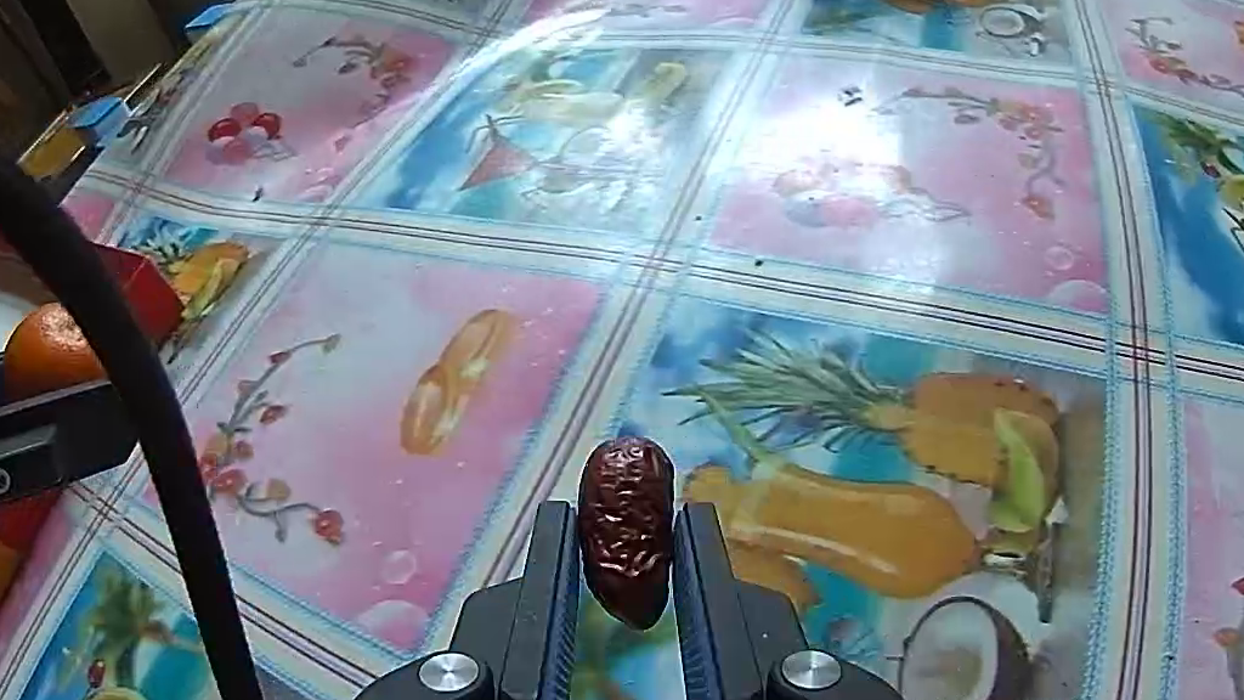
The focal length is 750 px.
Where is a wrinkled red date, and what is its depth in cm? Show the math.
Pixel: (625, 530)
Endpoints: (622, 622), (628, 436)
Span in pixels = √((628 − 622)² + (622 − 436)²) = 186 px
True span ≈ 3.2 cm
Depth = focal length × true span / span in pixels = 750 × 3.2 / 186 = 12.9 cm
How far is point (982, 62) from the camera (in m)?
0.277
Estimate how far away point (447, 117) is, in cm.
32.6
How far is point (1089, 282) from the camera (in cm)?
19.4
